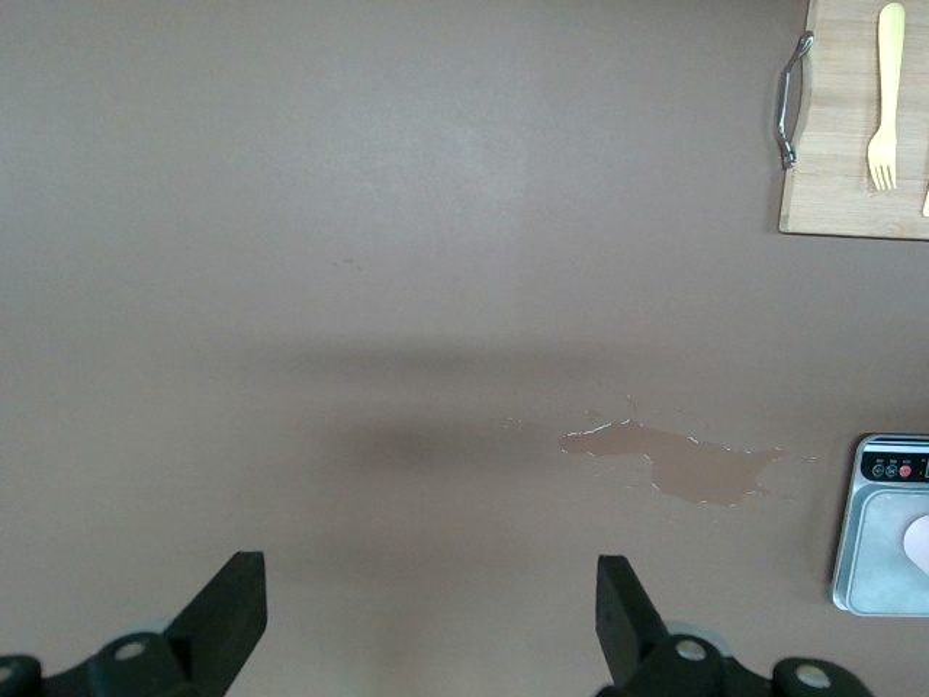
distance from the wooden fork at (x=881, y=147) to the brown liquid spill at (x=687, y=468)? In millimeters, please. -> 357 mm
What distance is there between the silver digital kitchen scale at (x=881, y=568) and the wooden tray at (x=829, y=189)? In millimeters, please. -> 396 mm
